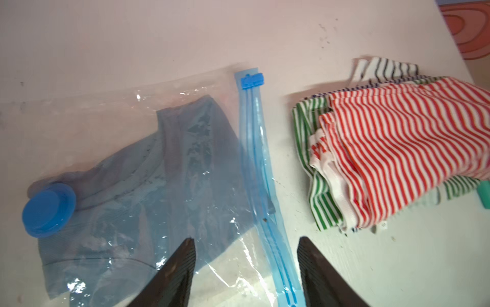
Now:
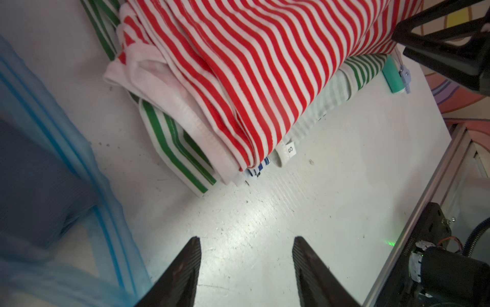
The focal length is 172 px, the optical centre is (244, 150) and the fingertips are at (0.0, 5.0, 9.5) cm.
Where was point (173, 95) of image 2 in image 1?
[336, 179]
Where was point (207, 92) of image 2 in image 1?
[354, 182]
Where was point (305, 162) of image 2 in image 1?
[388, 236]
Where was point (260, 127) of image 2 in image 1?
[377, 209]
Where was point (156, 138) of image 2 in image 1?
[315, 191]
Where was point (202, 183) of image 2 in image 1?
[325, 224]
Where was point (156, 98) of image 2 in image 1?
[330, 178]
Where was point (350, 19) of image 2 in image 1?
[455, 157]
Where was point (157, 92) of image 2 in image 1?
[331, 176]
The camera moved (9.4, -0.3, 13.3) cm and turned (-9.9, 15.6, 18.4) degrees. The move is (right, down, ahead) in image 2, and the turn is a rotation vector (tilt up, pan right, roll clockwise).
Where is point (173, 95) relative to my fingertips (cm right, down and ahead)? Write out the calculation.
Same point in image 1: (336, 179)
Lens distortion: small
Corrected for the turn = (336, 179) rotated by (9.9, -15.6, -18.4) degrees = (282, 128)
Shift in x = 282 - 173 = 109 px
Pixels from centre = 282 - 244 = 38 px
Depth = (focal length * move right - pixels from centre * move ahead) / shift = (172 * 9.4 - 38 * 13.3) / 109 = (1616.8 - 505.4) / 109 = 1111.4 / 109 = 10.2 cm
Right of the camera: about -4.3 cm
Down from the camera: about -3.1 cm
From the fingertips = (right, down, depth) - fingertips = (-4.3, -3.1, 10.2) - (0.0, 5.0, 9.5) = (-4.3, -8.1, 0.7) cm
Would closing now pinch that exact spot? no
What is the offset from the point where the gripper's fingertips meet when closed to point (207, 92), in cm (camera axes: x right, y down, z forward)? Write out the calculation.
Same point in image 1: (354, 182)
Lens distortion: small
Corrected for the turn = (354, 182) rotated by (9.9, -15.6, -18.4) degrees = (296, 125)
Shift in x = 296 - 207 = 89 px
Pixels from centre = 296 - 244 = 52 px
Depth = (focal length * move right - pixels from centre * move ahead) / shift = (172 * 9.4 - 52 * 13.3) / 89 = (1616.8 - 691.6) / 89 = 925.2 / 89 = 10.4 cm
Right of the camera: about -2.3 cm
Down from the camera: about -3.3 cm
From the fingertips = (right, down, depth) - fingertips = (-2.3, -3.3, 10.4) - (0.0, 5.0, 9.5) = (-2.3, -8.3, 0.9) cm
Would closing now pinch that exact spot? no
